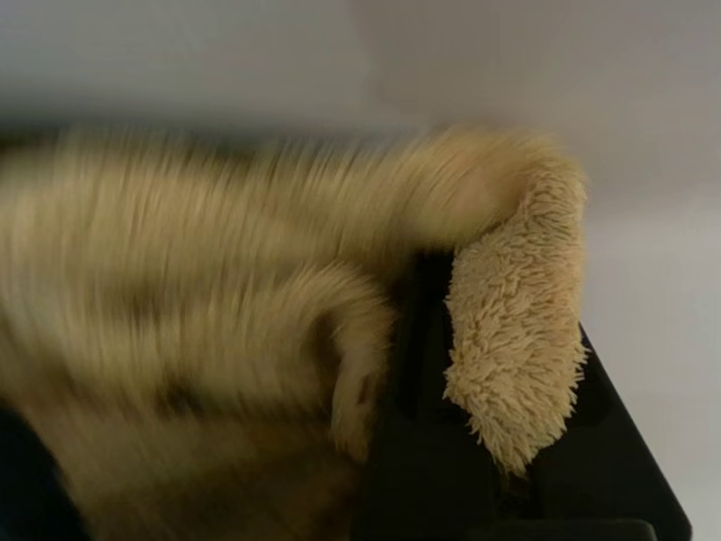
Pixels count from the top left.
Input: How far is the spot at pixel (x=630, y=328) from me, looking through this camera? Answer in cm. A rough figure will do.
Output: 15
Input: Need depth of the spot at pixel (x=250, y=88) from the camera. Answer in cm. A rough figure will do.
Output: 13
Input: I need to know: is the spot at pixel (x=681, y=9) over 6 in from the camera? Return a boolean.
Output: false
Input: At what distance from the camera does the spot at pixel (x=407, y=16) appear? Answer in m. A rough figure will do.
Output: 0.11
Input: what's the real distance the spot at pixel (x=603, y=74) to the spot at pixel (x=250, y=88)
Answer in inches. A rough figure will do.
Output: 3
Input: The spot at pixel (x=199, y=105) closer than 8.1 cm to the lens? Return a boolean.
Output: false
